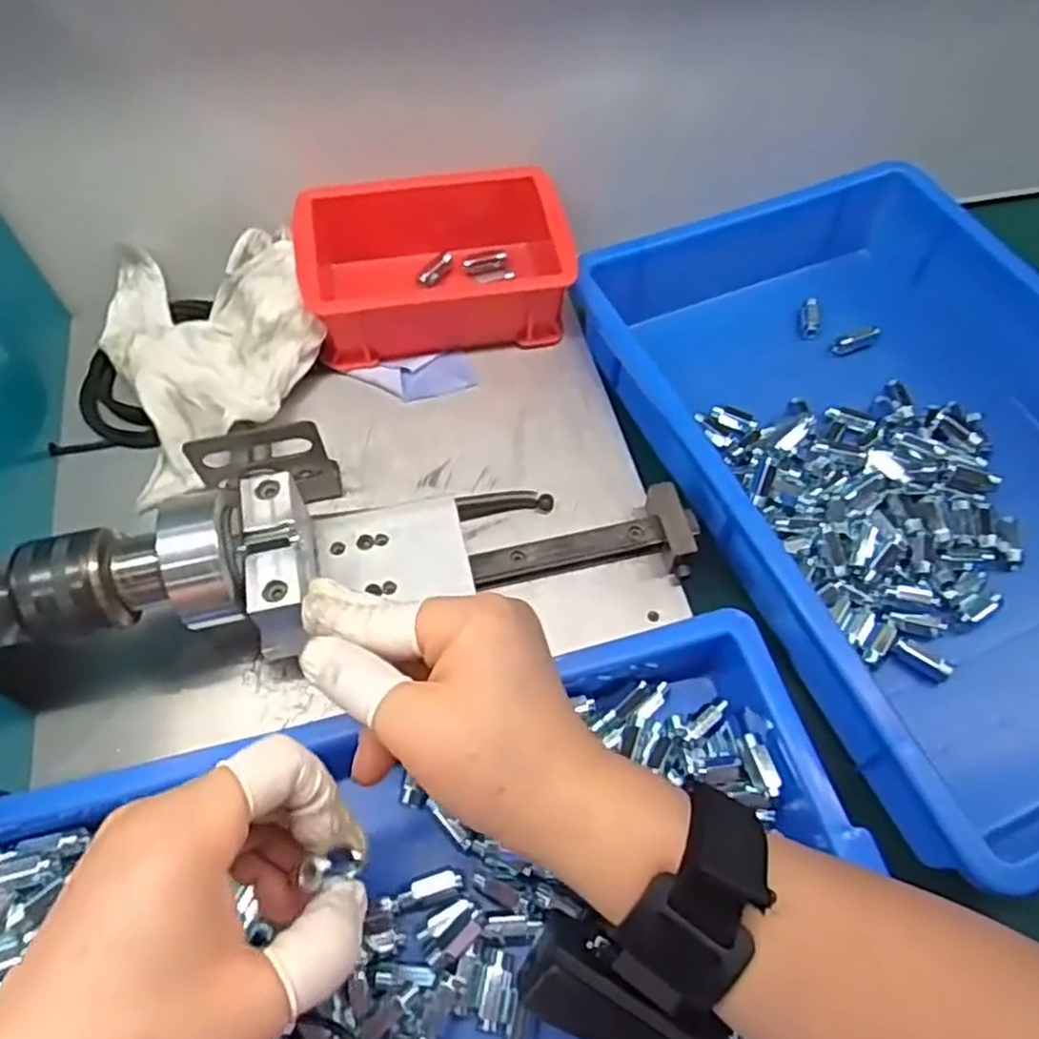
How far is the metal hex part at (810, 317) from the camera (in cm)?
48.3
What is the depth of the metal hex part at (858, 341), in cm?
47.3
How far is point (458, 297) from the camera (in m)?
0.412
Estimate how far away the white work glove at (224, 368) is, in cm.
41.8
